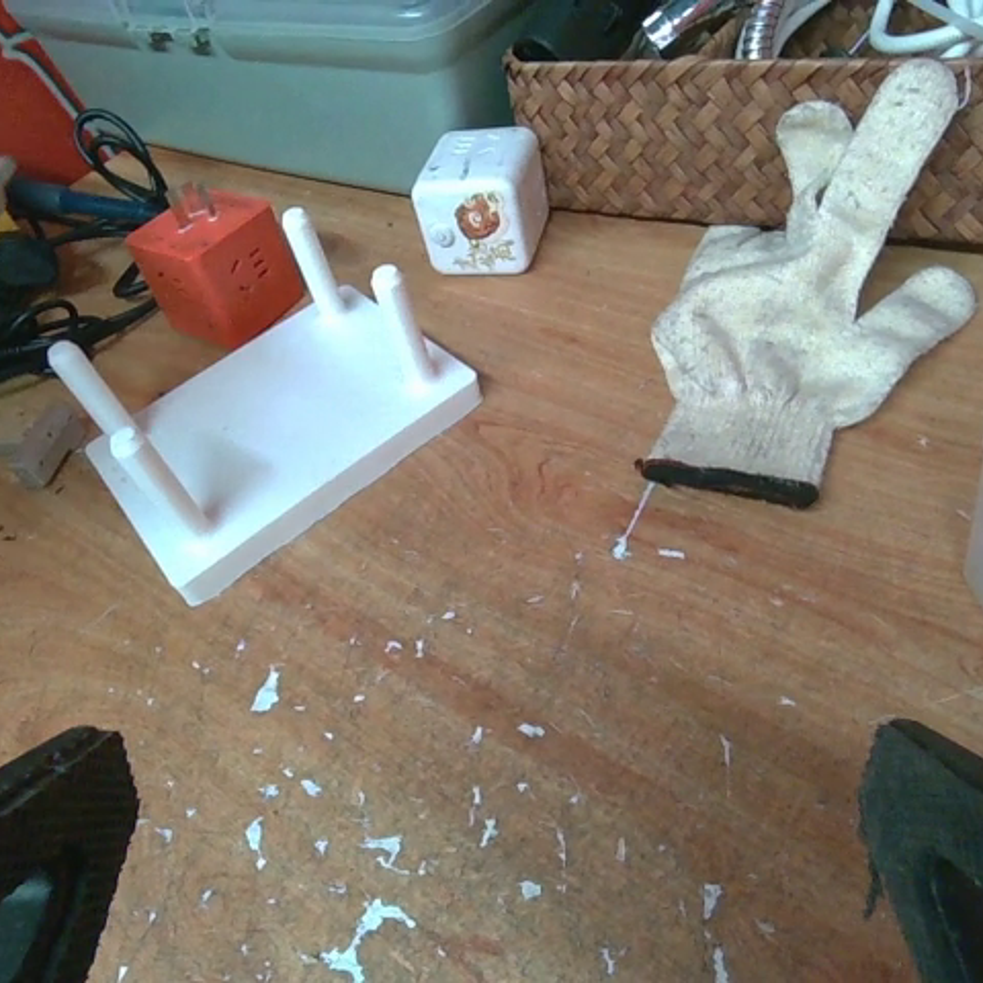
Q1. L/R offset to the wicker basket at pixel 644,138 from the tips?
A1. Probably 2.8 inches to the right.

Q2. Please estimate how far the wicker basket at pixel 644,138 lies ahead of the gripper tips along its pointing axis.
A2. About 14.4 inches.

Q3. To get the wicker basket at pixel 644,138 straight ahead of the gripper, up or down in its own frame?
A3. Move up.

